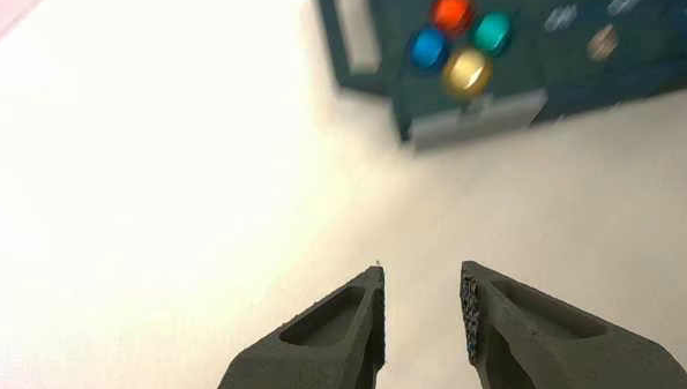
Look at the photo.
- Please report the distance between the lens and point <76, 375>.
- 47.5cm
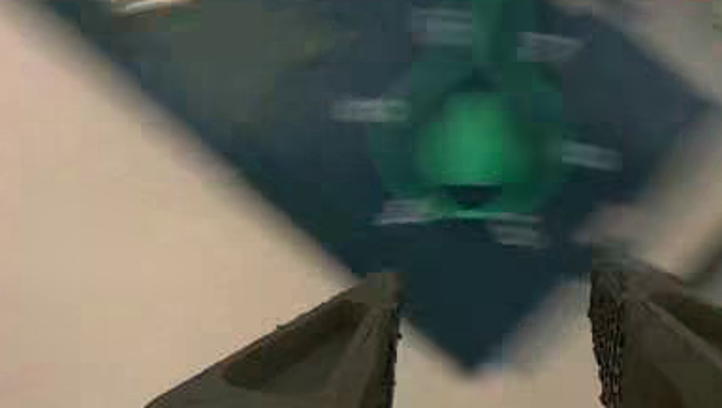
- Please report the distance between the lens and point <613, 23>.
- 21.0cm
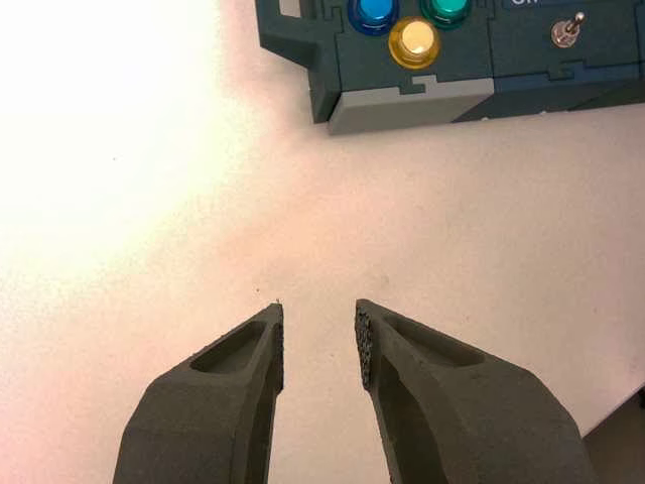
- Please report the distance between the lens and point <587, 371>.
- 39.1cm
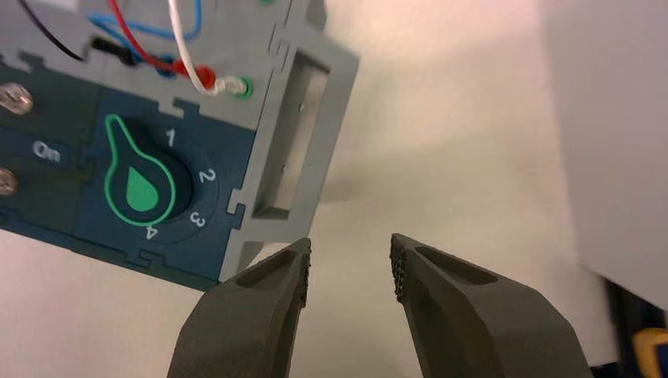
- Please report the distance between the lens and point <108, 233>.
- 21.4cm
